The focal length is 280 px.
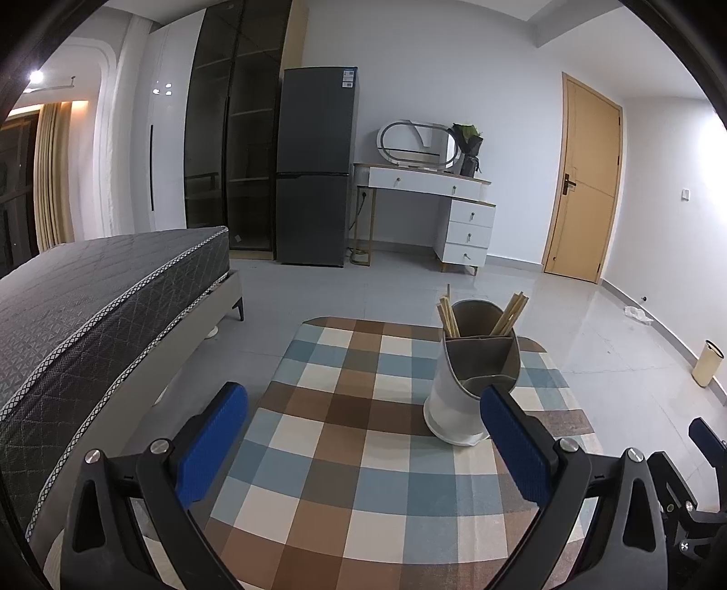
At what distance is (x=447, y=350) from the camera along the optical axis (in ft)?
1.087

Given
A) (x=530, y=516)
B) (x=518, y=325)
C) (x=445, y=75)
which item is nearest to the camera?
(x=530, y=516)

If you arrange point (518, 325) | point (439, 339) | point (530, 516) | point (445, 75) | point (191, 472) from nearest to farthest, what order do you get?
point (191, 472) → point (530, 516) → point (439, 339) → point (518, 325) → point (445, 75)

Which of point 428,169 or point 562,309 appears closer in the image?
point 562,309

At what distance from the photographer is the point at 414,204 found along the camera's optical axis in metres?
2.173

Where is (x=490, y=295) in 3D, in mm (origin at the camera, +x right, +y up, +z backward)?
(840, 94, -1707)

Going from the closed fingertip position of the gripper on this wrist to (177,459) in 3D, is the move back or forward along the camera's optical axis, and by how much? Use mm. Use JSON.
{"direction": "back", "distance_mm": 73}

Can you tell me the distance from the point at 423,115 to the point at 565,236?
1.750 m

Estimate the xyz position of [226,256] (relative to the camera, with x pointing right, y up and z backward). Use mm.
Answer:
(-561, 219, -1042)

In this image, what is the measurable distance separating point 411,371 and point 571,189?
8.824 feet

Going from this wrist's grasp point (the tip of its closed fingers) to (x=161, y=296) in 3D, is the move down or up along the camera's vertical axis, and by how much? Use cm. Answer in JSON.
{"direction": "up", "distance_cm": 7.1}

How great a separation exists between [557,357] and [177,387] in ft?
5.355

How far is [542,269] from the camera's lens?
233.8 centimetres

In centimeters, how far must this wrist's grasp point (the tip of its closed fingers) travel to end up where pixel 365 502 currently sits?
23.4

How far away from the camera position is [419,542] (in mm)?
222

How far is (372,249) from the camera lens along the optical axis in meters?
2.306

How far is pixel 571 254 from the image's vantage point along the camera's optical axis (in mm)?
2235

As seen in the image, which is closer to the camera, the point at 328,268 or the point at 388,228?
the point at 328,268

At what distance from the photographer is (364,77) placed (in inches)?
65.40

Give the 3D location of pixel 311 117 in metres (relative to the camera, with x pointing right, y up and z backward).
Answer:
(-0.314, 1.180, -1.411)

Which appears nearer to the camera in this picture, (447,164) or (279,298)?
(279,298)

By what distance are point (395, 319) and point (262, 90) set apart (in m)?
1.742

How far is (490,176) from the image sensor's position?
6.521ft

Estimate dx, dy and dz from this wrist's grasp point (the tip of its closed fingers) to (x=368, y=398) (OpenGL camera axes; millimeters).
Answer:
(9, -105, -294)

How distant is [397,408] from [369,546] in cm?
22.2

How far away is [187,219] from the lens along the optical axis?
1833mm

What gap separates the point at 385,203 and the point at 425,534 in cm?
225.8
